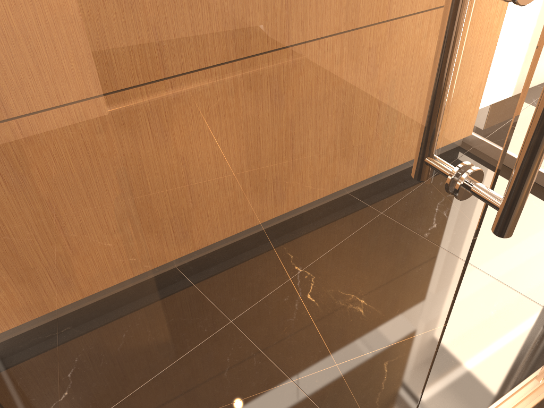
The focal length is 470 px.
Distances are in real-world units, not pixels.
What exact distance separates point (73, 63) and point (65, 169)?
70 mm

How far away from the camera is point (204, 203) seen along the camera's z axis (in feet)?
1.28

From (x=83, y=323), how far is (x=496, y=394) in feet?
5.63

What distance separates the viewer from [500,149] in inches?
23.8

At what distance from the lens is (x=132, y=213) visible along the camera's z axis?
356 mm

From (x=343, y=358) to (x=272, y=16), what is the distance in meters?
0.53

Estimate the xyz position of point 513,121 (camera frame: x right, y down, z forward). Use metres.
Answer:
(0.30, -0.10, 0.58)

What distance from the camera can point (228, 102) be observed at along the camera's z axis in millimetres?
348

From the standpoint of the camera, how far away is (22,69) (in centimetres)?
26

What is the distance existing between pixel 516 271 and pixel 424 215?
1.81 m

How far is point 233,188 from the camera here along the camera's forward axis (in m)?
0.40

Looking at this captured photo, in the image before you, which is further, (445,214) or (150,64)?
(445,214)

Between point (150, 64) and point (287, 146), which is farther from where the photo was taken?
point (287, 146)

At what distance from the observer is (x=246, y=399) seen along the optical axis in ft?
1.99

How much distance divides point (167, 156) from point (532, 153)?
1.26 feet

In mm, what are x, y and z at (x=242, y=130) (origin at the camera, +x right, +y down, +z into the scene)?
(-23, -58, 369)

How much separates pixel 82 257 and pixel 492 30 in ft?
1.41

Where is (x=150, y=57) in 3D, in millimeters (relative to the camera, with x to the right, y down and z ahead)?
(-77, -93, 299)

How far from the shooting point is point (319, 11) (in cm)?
35

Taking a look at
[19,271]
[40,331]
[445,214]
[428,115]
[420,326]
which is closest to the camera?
[19,271]

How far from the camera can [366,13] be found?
0.37 m

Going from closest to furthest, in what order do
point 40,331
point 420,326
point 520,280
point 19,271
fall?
point 19,271 → point 40,331 → point 420,326 → point 520,280

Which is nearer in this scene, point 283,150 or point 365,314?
point 283,150
